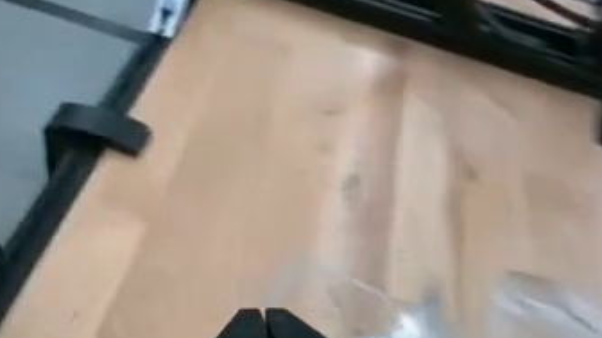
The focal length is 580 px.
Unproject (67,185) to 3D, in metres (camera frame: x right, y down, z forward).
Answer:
(-0.134, 0.009, 0.317)

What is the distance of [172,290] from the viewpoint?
291mm

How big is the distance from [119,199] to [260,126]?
0.387ft

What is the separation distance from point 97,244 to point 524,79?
1.302 ft

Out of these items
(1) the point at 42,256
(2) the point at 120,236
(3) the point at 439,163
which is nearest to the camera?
(1) the point at 42,256

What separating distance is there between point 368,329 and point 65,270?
6.39 inches

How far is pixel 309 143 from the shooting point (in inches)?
15.81

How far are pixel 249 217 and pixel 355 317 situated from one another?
8.3 cm

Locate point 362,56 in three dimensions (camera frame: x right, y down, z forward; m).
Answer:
(0.047, -0.090, 0.495)

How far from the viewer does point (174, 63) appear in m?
0.42

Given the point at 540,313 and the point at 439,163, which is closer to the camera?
the point at 540,313

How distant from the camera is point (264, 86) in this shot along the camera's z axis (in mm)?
432

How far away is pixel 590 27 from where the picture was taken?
548mm

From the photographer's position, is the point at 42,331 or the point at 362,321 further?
the point at 362,321

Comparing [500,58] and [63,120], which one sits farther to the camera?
[500,58]

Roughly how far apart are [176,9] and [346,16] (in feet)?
0.51

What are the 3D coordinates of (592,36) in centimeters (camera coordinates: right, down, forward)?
(23.7, -10.8, 54.0)

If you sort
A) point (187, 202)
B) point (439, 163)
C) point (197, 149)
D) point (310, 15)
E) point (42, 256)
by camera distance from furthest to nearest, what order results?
1. point (310, 15)
2. point (439, 163)
3. point (197, 149)
4. point (187, 202)
5. point (42, 256)

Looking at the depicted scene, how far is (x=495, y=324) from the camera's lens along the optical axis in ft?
1.11

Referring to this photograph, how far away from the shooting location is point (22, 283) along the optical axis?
266 mm

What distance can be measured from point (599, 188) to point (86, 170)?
14.26 inches

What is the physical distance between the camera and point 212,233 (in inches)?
12.76

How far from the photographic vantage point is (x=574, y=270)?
1.277 feet
